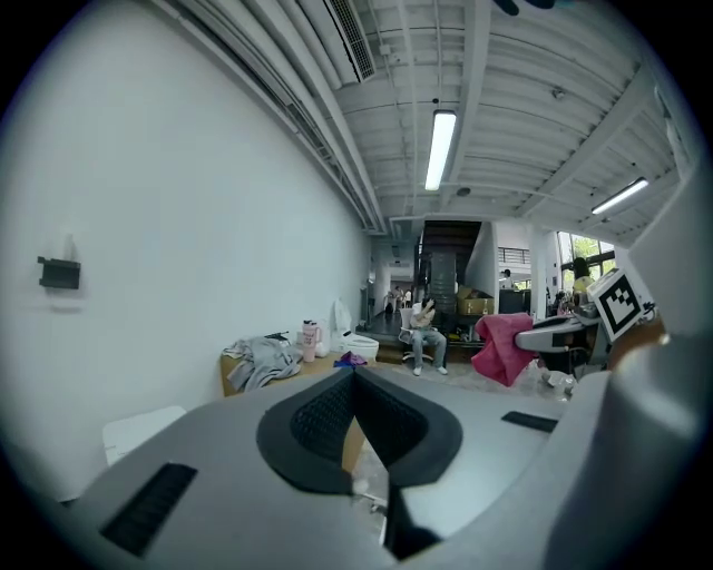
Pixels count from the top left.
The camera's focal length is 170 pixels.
Question: Would the spot at column 495, row 385 be farther from the viewpoint than the spot at column 490, row 264?
A: Yes
B: No
Answer: B

Question: Would the spot at column 286, row 294 be farther from the viewpoint than the spot at column 501, row 328?
A: No
B: Yes
Answer: B

Question: Would the spot at column 284, row 322 be farther from the viewpoint than the spot at column 474, row 161?
A: No
B: Yes
Answer: A

Question: In three-dimensional space, how far apart are the spot at column 286, row 294 and the spot at column 490, row 264?
A: 1.93 m
B: 3.71 m
C: 7.14 m
Answer: B

